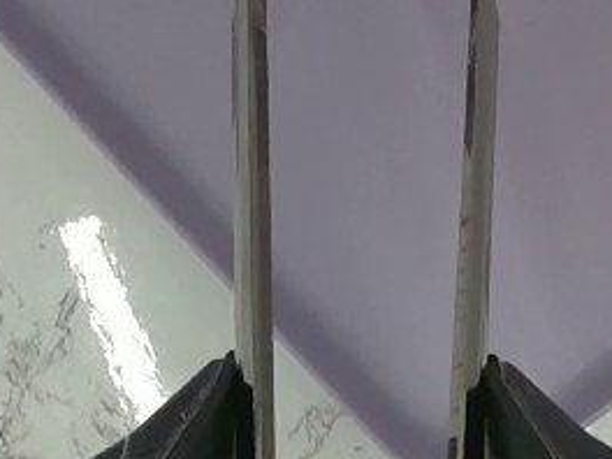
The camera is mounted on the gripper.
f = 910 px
From where this photo was taken, how far away is the point at column 286, row 334? A rough figure will do.
Close to 11 inches.
What's the camera depth reading for the point at column 295, row 330? A rough figure will do.
It's 11 inches away.
The point at column 281, row 263 — depth? A rough figure will do.
Around 10 inches.
Checking: how far is the point at column 358, row 374 from my camera right now? A rough figure will do.
The depth is 11 inches.
